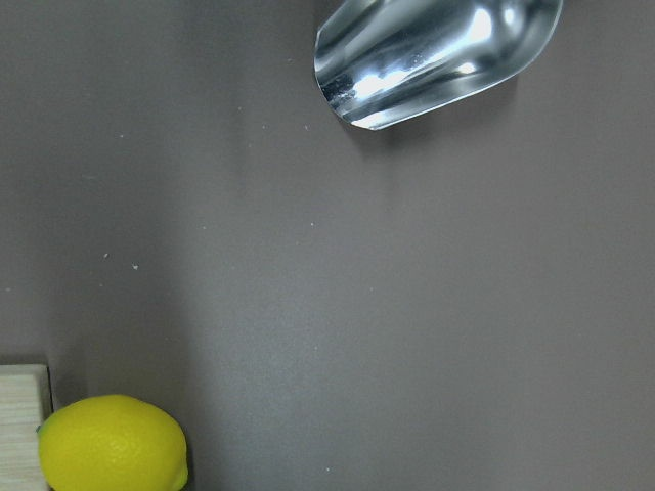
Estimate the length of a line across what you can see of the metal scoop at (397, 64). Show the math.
Physical size ~ 12.6 cm
Opposite edges: (314, 64), (527, 64)
Apparent size = 527 - 314 = 213 px
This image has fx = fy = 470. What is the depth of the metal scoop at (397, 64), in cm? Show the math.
Distance = focal length * physical size / apparent size = 470 * 12.6 / 213 = 27.8 cm
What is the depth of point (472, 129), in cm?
31.8
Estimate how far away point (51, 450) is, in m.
0.271
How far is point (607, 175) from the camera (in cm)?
33.5
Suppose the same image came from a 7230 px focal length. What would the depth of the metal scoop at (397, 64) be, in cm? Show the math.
Distance = focal length * physical size / apparent size = 7230 * 12.6 / 213 = 427.7 cm
